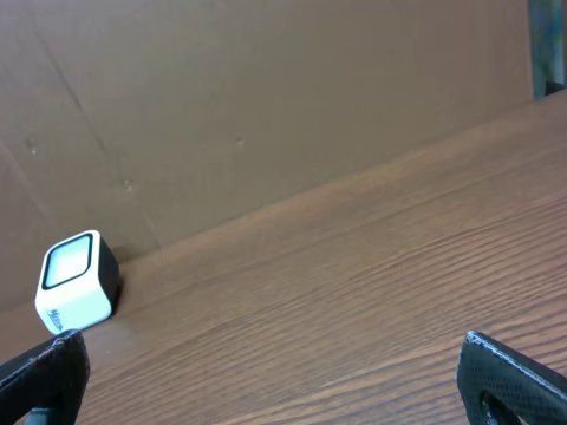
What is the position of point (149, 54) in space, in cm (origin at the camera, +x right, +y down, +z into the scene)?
(-19.0, -22.4, 53.3)

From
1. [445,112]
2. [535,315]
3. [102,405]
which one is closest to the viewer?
[535,315]

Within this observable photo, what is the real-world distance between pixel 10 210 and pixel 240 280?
41.8cm

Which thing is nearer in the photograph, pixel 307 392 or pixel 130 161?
pixel 307 392

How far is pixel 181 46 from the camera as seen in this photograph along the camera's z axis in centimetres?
53.4

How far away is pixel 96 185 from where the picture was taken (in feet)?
1.97

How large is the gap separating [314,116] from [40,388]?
563 millimetres

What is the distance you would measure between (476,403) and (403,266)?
316mm

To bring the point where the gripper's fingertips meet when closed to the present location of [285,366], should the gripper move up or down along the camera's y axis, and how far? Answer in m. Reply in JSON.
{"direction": "down", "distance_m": 0.099}

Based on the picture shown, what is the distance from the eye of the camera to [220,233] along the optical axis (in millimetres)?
616

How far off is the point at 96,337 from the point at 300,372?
0.30 m

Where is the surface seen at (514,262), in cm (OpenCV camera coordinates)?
(20.5, 4.5, 34.6)

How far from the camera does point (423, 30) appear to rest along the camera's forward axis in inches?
22.30

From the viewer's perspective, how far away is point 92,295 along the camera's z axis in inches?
19.23

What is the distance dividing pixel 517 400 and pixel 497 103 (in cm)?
66.3

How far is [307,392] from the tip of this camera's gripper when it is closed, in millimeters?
234

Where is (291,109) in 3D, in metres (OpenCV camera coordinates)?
(0.011, -0.159, 0.588)

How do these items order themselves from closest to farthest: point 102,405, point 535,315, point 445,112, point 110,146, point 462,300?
point 535,315
point 462,300
point 102,405
point 110,146
point 445,112

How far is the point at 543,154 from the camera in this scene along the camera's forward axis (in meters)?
0.49

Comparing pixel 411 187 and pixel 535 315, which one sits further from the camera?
pixel 411 187

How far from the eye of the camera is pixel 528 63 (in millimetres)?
606

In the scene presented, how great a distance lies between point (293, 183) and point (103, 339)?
1.181ft

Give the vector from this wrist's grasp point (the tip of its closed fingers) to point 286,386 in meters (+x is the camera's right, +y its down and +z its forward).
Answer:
(0.006, 0.109, 0.220)

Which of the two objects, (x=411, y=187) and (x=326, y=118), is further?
(x=326, y=118)

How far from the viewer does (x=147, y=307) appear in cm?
49.8

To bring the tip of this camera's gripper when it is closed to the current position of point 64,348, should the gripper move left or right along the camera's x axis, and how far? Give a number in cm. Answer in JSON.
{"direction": "left", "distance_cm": 4.6}

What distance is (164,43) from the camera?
530 mm
